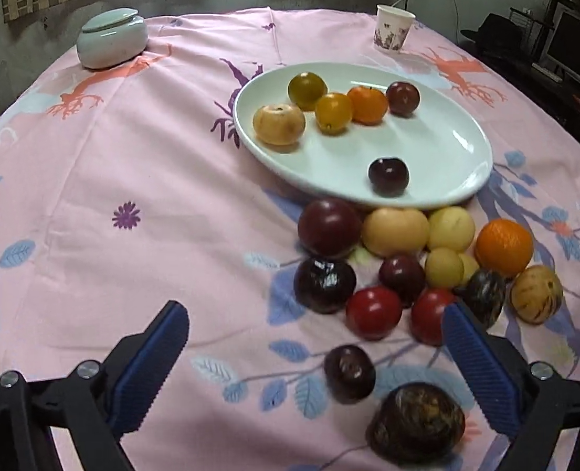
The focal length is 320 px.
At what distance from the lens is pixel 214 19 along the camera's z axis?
0.58 meters

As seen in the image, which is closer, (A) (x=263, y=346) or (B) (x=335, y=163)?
(A) (x=263, y=346)

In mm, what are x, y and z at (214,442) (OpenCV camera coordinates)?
(-40, 106, 137)

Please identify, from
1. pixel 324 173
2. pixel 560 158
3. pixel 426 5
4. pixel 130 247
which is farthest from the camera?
pixel 426 5

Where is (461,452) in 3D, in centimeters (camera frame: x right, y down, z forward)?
(8.5, 11.6, 12.2)

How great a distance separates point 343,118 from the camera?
11.35 inches

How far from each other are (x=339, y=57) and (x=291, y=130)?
0.30m

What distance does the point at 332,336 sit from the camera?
18.1cm

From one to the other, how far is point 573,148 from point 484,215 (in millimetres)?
292

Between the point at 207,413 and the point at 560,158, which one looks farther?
the point at 560,158

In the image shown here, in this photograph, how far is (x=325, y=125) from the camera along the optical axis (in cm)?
29.0

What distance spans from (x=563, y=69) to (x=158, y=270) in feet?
5.74

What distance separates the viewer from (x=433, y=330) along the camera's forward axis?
0.16 metres

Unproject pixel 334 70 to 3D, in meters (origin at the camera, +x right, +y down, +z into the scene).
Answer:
(0.053, -0.205, 0.362)

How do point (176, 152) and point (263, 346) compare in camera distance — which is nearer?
point (263, 346)

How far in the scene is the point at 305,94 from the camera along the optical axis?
1.020 ft

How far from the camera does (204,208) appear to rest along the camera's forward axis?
0.24m

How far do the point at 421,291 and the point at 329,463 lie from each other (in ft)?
0.37

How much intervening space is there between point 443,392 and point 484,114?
387 mm

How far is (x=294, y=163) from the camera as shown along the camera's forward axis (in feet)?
0.88

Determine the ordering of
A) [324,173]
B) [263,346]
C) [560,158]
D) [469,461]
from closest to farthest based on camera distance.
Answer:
[469,461] → [263,346] → [324,173] → [560,158]

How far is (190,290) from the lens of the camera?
19.7cm

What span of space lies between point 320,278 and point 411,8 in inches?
53.70
